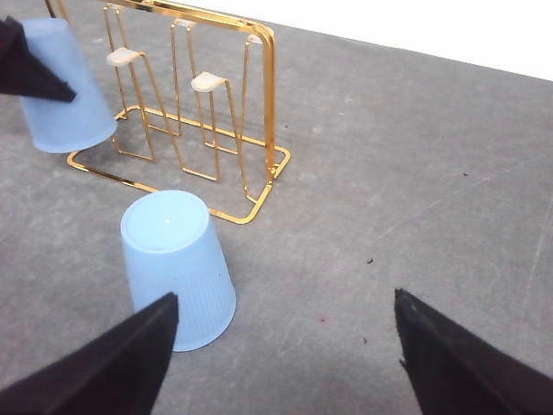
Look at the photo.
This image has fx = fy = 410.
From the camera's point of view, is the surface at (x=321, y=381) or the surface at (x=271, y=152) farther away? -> It would be the surface at (x=271, y=152).
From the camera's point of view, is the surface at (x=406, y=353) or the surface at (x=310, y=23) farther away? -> It would be the surface at (x=310, y=23).
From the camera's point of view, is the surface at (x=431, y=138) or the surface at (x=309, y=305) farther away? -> It would be the surface at (x=431, y=138).
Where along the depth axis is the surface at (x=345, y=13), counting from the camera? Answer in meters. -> Roughly 0.684 m from the viewpoint.
